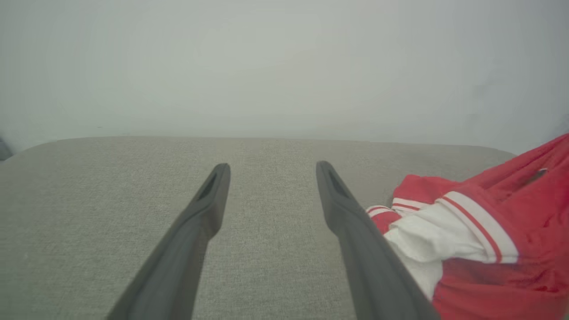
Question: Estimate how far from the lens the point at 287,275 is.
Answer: About 0.202m from the camera.

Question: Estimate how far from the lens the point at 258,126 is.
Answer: About 0.623m from the camera.

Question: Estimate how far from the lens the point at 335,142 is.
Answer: About 0.461m from the camera.

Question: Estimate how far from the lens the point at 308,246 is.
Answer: About 0.230m from the camera.

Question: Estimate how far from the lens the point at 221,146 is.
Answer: About 0.402m from the camera.

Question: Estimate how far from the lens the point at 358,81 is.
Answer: About 0.590m from the camera.

